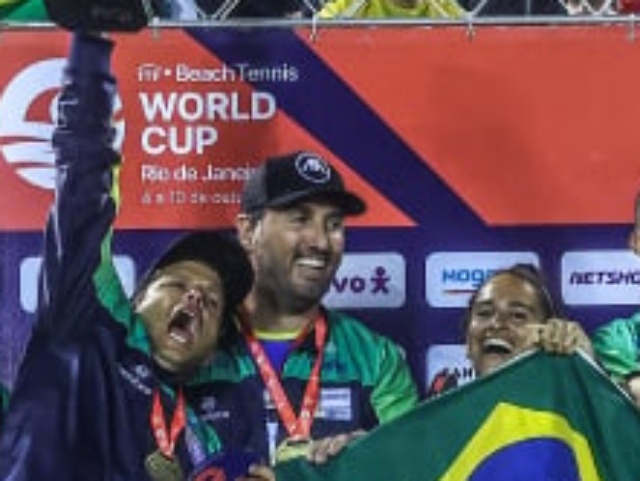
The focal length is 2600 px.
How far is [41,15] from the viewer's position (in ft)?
25.4

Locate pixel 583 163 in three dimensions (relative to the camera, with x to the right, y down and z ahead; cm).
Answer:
(77, -23, 766)

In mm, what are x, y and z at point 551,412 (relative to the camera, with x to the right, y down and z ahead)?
(580, 432, 6526)

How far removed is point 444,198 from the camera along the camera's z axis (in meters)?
7.65

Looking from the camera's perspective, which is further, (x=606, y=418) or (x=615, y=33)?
(x=615, y=33)

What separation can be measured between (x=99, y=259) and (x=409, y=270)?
3.92ft

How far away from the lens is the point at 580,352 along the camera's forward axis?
6502 mm

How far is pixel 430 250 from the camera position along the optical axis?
763 centimetres

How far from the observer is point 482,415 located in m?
6.54

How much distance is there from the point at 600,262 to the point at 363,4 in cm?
103

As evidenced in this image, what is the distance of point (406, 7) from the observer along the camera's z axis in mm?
8119

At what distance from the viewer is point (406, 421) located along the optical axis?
21.5 feet

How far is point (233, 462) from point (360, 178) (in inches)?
52.0

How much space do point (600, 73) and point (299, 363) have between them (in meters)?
1.37

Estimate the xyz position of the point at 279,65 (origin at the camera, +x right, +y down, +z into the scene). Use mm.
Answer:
(-120, -517, 7672)

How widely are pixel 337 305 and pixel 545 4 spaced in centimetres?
166

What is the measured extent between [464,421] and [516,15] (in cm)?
183

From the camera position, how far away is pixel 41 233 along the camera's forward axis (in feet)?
24.9

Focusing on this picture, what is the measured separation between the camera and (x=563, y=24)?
7.66 meters

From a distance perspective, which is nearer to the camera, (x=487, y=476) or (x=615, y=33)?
(x=487, y=476)
